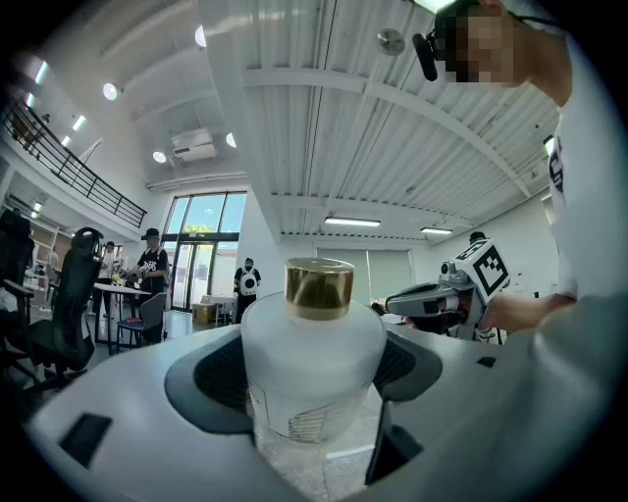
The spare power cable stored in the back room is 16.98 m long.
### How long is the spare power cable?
16.98 m

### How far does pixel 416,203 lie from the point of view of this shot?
Judging by eye, pixel 416,203 is 2.65 meters from the camera.

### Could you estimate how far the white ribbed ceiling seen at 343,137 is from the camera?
Seen from the camera, the white ribbed ceiling seen at 343,137 lies at a depth of 1.44 meters.

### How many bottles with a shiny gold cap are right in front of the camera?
There is one bottle with a shiny gold cap.

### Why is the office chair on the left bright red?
It isn't red; the chair is black.

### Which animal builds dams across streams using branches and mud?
Beavers build dams across streams using branches and mud.

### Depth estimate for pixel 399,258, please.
The depth of pixel 399,258 is 4.77 meters.

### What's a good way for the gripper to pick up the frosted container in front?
Grip its sides gently and keep it upright.

